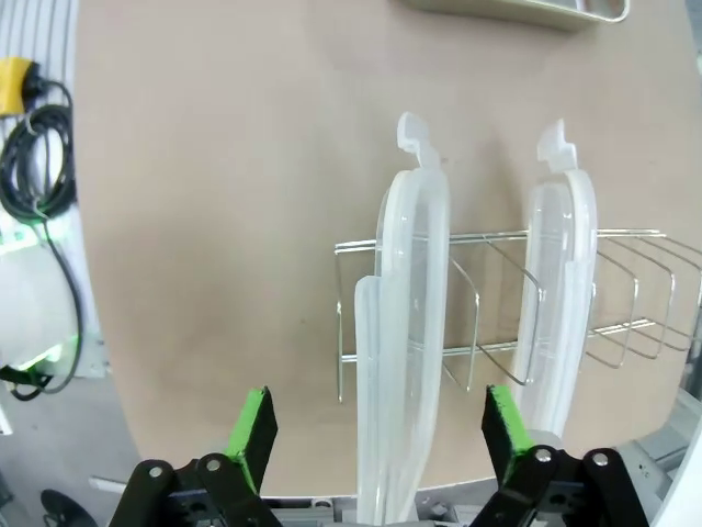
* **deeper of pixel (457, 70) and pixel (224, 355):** Pixel (224, 355)
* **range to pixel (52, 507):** 148.4 cm
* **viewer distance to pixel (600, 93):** 26.1 cm
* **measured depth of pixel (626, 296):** 30.3 cm
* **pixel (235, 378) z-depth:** 30.6 cm
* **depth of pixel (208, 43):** 24.7 cm
